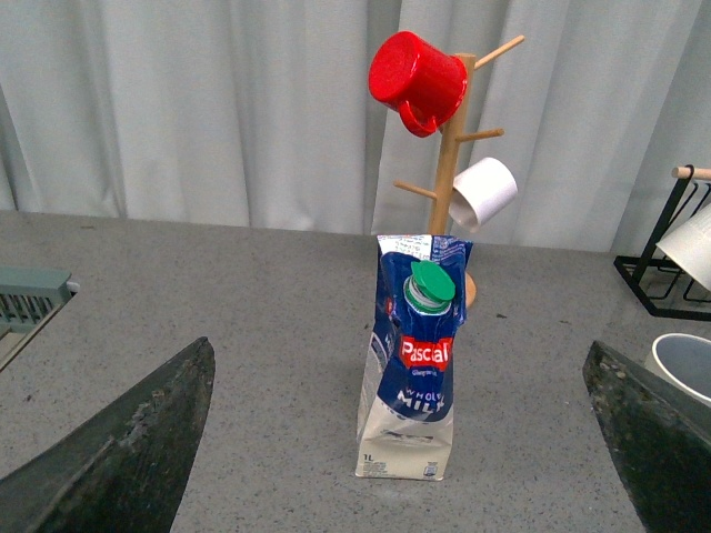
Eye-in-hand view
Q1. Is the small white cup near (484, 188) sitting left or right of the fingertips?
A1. right

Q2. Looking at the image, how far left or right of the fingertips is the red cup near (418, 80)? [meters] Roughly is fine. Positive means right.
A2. 0.05

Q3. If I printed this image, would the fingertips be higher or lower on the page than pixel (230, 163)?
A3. lower

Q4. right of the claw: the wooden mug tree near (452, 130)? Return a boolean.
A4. true

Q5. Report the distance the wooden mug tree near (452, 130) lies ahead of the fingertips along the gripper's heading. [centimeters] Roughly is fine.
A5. 40

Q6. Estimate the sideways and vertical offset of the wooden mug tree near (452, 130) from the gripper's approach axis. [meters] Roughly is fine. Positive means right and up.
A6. [0.09, -0.04]

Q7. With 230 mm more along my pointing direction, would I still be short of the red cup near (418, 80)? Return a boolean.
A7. true

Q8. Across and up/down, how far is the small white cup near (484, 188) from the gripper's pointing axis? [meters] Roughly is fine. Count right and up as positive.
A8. [0.14, -0.10]

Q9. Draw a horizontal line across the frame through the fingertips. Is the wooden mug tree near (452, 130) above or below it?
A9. above

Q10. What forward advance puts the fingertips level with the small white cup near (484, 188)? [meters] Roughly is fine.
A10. 0.41

